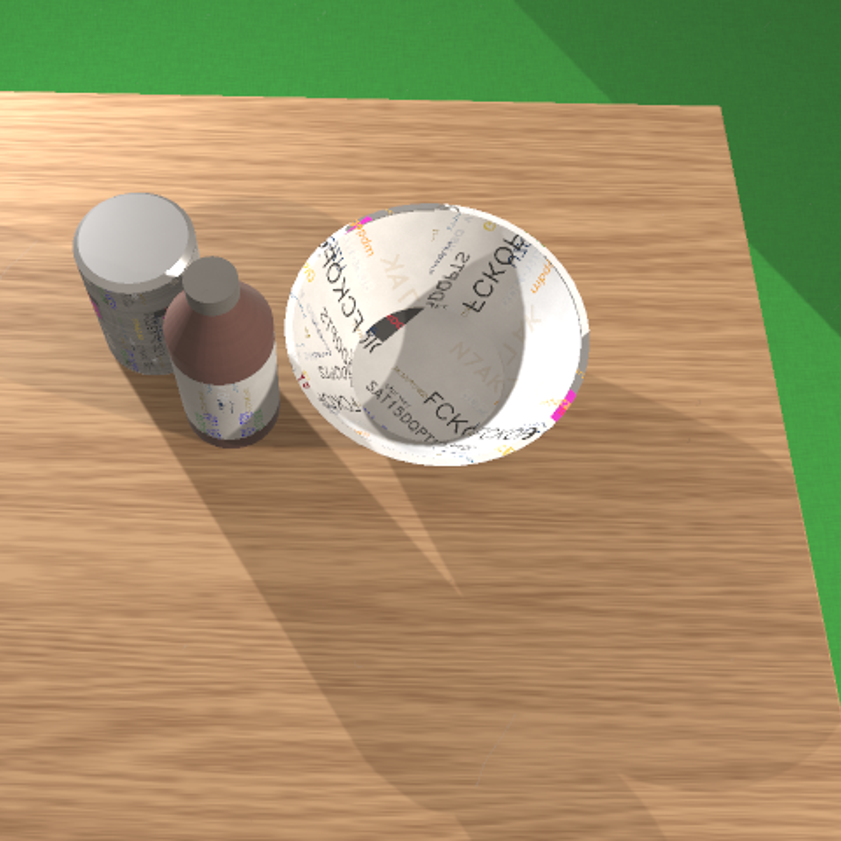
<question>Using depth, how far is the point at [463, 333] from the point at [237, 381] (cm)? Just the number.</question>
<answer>18.9</answer>
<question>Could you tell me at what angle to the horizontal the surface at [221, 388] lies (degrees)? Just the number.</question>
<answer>90</answer>
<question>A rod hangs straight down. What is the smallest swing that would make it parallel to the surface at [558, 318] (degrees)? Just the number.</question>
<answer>31</answer>
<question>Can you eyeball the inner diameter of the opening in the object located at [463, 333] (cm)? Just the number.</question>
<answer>18.0</answer>
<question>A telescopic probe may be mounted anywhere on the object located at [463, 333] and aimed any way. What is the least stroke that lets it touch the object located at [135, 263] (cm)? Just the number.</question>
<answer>5.7</answer>
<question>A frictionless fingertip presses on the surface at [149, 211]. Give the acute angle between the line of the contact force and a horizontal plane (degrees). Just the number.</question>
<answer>90</answer>
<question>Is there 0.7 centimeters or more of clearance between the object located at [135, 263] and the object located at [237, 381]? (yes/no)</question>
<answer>Yes.</answer>
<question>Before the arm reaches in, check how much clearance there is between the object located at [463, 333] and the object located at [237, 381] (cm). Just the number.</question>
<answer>0.7</answer>
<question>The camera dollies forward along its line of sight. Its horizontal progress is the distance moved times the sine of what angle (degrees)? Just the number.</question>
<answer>26</answer>
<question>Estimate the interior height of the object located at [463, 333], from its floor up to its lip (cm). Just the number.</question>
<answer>6.1</answer>
